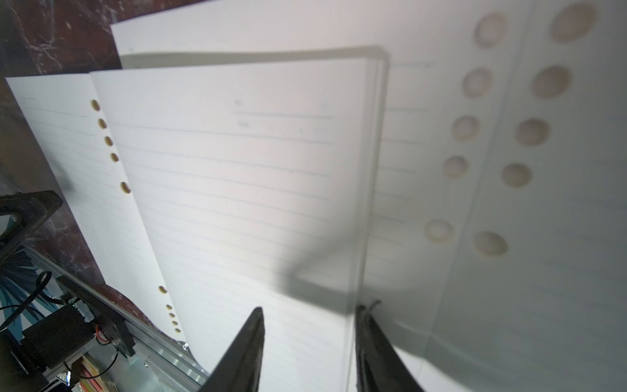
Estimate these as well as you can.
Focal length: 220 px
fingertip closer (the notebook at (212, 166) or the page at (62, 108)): The notebook.
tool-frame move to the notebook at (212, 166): 1.6 inches left, 2.2 inches up and 0.9 inches forward.
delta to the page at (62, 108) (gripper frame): 6.4 inches left, 2.8 inches up and 3.5 inches forward.
